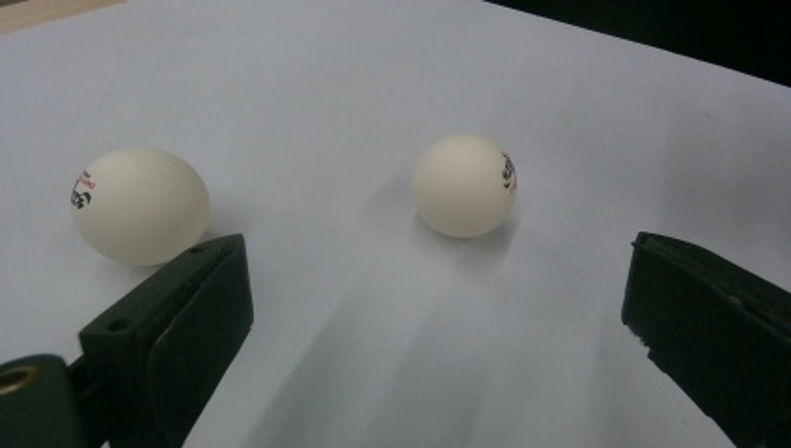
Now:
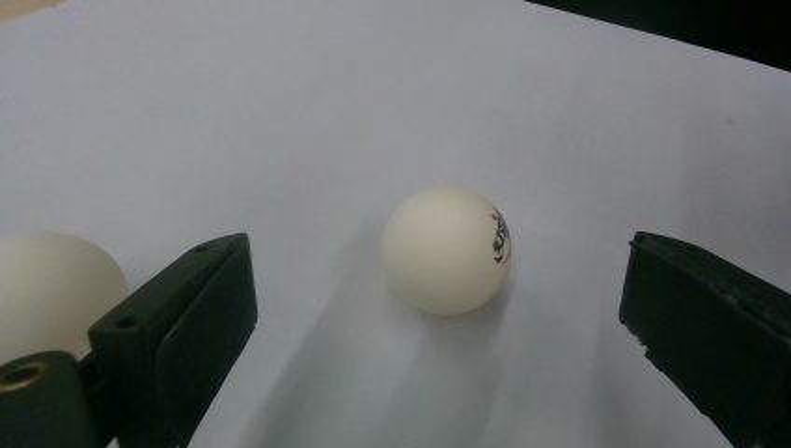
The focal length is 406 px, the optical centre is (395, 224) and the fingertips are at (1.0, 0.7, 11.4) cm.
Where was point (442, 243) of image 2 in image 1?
[462, 171]
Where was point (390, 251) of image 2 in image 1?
[419, 183]
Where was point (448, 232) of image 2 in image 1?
[467, 163]
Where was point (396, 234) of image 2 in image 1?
[425, 169]
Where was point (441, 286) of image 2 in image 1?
[460, 208]
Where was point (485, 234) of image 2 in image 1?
[496, 166]
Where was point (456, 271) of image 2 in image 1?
[472, 194]
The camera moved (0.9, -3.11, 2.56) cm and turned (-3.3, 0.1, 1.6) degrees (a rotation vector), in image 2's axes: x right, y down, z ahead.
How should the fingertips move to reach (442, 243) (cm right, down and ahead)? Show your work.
Match in image 1: (462, 171)
Lens distortion: small
With the camera's turn undone = (462, 171) rotated by (3.3, -0.1, -1.6) degrees = (460, 145)
Disparity in y = 145 - 243 = -98 px
Pixels from centre = 145 - 224 = -79 px
Depth = (focal length · move down - pixels from centre · move ahead) / disparity = (406 · (-3.11) - (-79) · 2.56) / (-98) = (-1262.66 - (-202.24)) / (-98) = -1060.42 / (-98) = 10.8 cm
Right of the camera = (x - centre x) · depth / focal length = (442 - 395) · 10.8 / 406 = 1.3 cm
Down from the camera = (y - centre y) · depth / focal length = (243 - 224) · 10.8 / 406 = 0.5 cm
From the fingertips = (right, down, depth) - fingertips = (1.3, 0.5, 10.8) - (1.0, 0.7, 11.4) = (0.3, -0.2, -0.6) cm
Between the fingers? yes
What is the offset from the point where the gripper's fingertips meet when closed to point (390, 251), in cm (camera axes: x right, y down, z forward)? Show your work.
Match in image 1: (419, 183)
Lens distortion: small
With the camera's turn undone = (419, 183) rotated by (3.3, -0.1, -1.6) degrees = (417, 159)
Disparity in y = 159 - 251 = -92 px
Pixels from centre = 159 - 224 = -65 px
Depth = (focal length · move down - pixels from centre · move ahead) / disparity = (406 · (-3.11) - (-65) · 2.56) / (-92) = (-1262.66 - (-166.4)) / (-92) = -1096.26 / (-92) = 11.9 cm
Right of the camera = (x - centre x) · depth / focal length = (390 - 395) · 11.9 / 406 = -0.1 cm
Down from the camera = (y - centre y) · depth / focal length = (251 - 224) · 11.9 / 406 = 0.8 cm
From the fingertips = (right, down, depth) - fingertips = (-0.1, 0.8, 11.9) - (1.0, 0.7, 11.4) = (-1.1, 0.1, 0.5) cm
Between the fingers? yes
